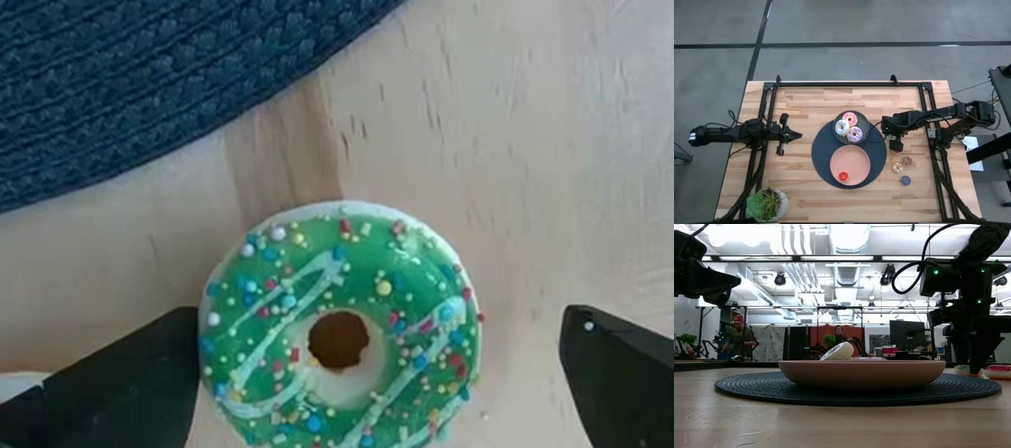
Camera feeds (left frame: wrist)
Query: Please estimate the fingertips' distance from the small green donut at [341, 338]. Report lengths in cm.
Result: 1.0 centimeters
